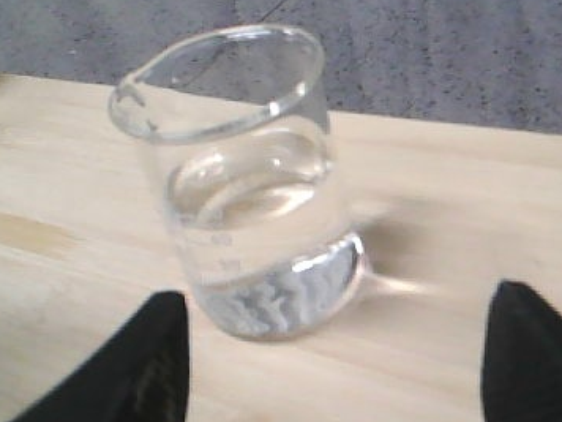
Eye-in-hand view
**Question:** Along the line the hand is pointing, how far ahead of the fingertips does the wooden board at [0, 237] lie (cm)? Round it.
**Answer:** Approx. 12 centimetres

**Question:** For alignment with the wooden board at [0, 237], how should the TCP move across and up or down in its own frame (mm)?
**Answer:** Left: 106 millimetres, down: 45 millimetres

